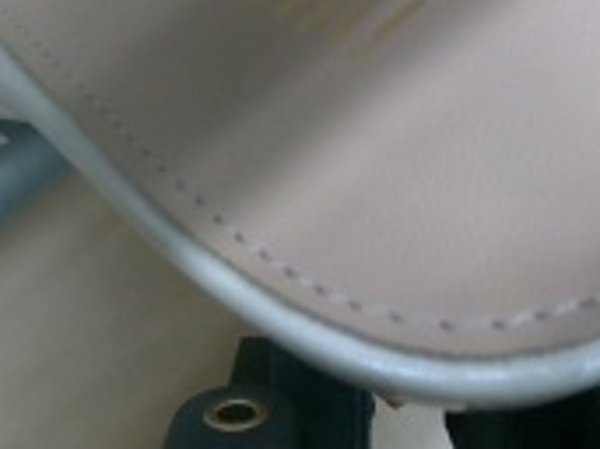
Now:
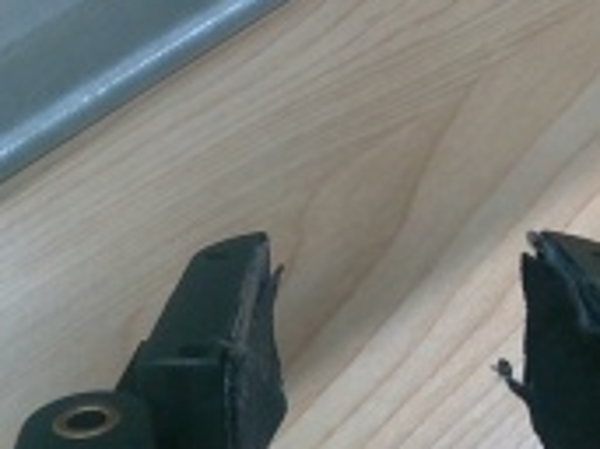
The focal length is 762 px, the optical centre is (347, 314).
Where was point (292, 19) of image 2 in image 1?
[41, 228]
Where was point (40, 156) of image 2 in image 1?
out of view
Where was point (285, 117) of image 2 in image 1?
[41, 380]
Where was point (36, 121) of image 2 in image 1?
out of view
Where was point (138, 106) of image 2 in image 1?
out of view
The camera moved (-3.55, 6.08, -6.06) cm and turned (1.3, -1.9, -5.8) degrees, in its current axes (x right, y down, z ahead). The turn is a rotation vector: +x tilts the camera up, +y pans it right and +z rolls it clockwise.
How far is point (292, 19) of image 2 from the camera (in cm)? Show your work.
In image 1: (41, 228)
Lens distortion: small
Corrected for the turn = (41, 228) rotated by (-1.3, 1.9, 5.8) degrees = (80, 218)
Disparity in x = 80 - 292 = -212 px
Pixels from centre = 80 - 347 = -267 px
Depth = (focal length × move right - pixels from centre × move ahead) / disparity = (762 × (-3.55) - (-267) × (-6.06)) / (-212) = (-2705.1 - 1618.02) / (-212) = -4323.12 / (-212) = 20.4 cm
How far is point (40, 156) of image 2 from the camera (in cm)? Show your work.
In image 1: out of view, so can't triangulate
Depth by eye ≈ 19.0 cm
